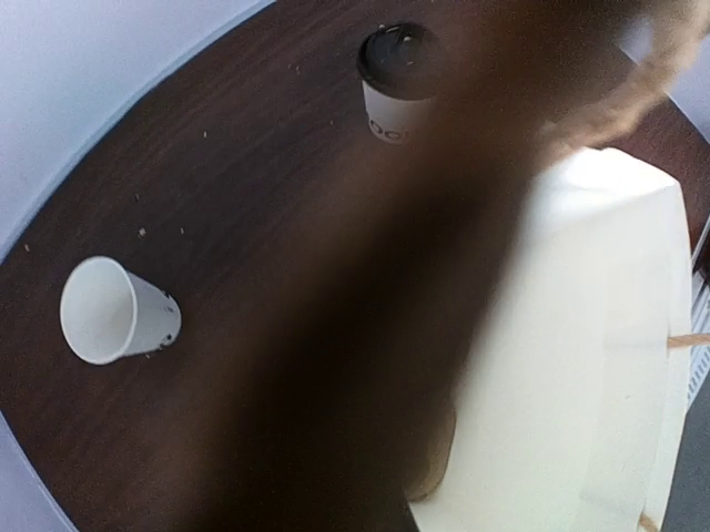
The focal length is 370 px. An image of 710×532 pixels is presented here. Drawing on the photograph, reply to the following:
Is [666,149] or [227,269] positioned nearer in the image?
[227,269]

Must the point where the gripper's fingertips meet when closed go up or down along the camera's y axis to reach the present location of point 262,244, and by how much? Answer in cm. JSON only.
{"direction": "up", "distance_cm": 8.7}

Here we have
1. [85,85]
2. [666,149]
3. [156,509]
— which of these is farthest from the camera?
[666,149]

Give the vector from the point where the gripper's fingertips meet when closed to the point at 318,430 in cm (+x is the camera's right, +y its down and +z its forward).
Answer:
(-4.7, 10.0, 25.6)

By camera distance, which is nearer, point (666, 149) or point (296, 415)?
point (296, 415)

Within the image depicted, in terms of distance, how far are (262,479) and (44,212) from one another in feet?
1.498

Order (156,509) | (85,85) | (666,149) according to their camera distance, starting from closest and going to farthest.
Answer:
(156,509)
(85,85)
(666,149)

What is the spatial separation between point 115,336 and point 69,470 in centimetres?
25.6

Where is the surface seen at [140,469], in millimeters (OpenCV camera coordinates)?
(-255, 219, 334)

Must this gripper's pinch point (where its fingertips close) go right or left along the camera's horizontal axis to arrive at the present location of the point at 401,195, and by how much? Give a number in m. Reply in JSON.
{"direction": "right", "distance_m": 0.038}

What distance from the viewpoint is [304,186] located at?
39.3 centimetres

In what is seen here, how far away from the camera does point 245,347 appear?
14.26 inches

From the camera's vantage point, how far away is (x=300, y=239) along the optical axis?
1.256 feet

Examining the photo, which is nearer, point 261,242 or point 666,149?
point 261,242

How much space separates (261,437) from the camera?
0.346 metres

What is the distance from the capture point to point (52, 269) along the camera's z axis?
371 mm

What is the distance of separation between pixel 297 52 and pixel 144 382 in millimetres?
447

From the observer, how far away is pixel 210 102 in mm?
413

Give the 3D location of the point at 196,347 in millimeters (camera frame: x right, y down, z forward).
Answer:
(-176, 74, 361)

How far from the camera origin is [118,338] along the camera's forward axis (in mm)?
272

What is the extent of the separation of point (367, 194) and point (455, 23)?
31.1 centimetres

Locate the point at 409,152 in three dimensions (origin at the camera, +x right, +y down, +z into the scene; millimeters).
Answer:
(51, -140, 403)

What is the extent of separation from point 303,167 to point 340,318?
0.557ft

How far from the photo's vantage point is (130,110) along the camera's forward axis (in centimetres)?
41.2

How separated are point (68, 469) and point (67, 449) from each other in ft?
0.092

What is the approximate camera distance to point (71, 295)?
0.851 ft

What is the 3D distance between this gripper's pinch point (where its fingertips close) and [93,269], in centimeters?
29.5
